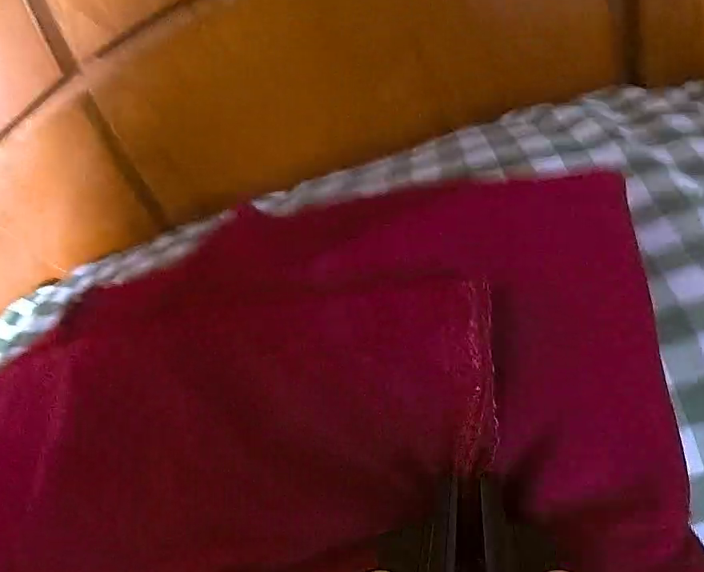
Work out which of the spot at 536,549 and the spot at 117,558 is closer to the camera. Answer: spot at 536,549
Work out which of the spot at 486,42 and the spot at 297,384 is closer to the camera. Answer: spot at 297,384
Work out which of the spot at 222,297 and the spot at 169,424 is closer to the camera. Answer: spot at 169,424
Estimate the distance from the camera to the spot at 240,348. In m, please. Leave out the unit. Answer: 0.182
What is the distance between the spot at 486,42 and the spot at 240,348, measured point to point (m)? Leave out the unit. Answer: 0.265
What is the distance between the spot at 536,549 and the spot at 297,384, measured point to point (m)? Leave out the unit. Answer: 0.099
